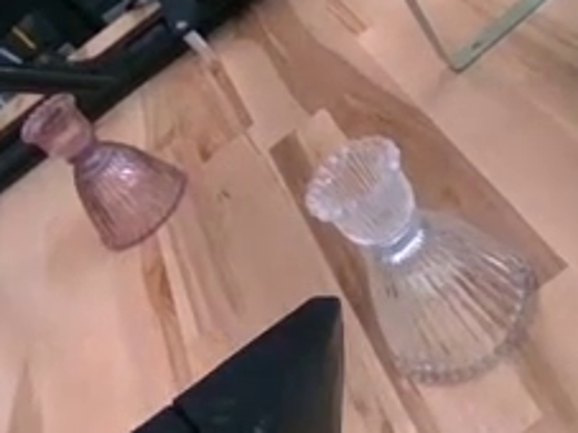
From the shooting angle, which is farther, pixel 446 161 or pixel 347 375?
pixel 446 161

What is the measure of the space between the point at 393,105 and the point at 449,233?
0.535 ft

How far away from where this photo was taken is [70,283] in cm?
58.7

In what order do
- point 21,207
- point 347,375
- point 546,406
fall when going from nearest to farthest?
point 546,406 → point 347,375 → point 21,207

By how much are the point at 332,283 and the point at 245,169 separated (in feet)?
0.50

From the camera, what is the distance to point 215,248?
0.51 m

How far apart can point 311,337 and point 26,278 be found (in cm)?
57.1

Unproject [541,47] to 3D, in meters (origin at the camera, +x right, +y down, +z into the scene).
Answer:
(0.142, -0.095, 0.444)

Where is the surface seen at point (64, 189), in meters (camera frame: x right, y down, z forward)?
(-0.177, -0.023, 0.699)

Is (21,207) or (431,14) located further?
(21,207)

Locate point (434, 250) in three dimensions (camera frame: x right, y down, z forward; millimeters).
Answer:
(62, 14, 346)

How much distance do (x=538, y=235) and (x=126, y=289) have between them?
281mm

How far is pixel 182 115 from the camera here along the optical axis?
0.66 m

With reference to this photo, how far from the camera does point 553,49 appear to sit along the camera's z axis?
436 mm

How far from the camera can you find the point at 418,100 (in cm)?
48.0

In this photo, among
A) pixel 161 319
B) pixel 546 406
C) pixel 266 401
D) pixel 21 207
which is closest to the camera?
pixel 266 401

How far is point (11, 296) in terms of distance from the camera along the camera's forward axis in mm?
625

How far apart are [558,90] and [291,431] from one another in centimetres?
37.2

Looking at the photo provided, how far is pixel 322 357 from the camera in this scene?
0.09 m

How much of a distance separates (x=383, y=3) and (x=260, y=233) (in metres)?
0.21

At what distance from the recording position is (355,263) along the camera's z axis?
1.379ft

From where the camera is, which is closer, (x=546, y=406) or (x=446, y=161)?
(x=546, y=406)

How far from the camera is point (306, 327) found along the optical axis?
0.10 metres
